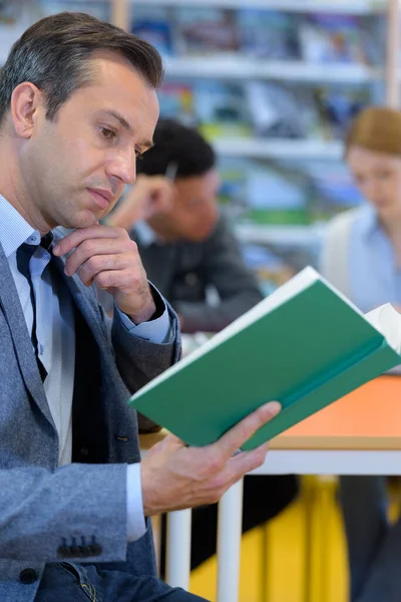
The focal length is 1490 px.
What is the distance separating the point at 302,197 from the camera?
739 centimetres

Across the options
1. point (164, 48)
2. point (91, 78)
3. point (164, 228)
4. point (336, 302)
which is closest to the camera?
point (336, 302)

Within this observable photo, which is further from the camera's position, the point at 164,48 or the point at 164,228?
the point at 164,48

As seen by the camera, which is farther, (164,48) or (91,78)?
(164,48)

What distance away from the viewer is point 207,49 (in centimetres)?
708

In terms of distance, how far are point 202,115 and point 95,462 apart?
5.06m

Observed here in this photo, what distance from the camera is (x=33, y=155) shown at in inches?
78.9

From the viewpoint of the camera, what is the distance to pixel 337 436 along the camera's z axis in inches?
88.2

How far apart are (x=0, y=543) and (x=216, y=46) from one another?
571 centimetres

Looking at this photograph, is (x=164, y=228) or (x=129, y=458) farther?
(x=164, y=228)

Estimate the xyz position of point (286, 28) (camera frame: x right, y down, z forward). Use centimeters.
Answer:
(42, -132, 721)

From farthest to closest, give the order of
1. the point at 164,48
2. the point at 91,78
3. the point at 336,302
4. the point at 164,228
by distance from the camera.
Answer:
the point at 164,48 > the point at 164,228 > the point at 91,78 > the point at 336,302

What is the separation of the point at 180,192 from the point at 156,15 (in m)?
2.33

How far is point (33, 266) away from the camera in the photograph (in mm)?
2072

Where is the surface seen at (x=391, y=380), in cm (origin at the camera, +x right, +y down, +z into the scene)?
(38, 16, 294)

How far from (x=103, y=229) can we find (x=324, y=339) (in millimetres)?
672

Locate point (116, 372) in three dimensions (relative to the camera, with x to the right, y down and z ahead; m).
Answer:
(-0.12, 0.10, 2.15)

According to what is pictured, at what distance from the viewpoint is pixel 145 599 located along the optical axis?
2.02 m

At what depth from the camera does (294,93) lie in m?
7.33

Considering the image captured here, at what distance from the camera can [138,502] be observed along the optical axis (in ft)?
5.37

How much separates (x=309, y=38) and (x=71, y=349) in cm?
520

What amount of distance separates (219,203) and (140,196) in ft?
8.27

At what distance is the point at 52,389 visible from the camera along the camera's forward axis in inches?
80.2
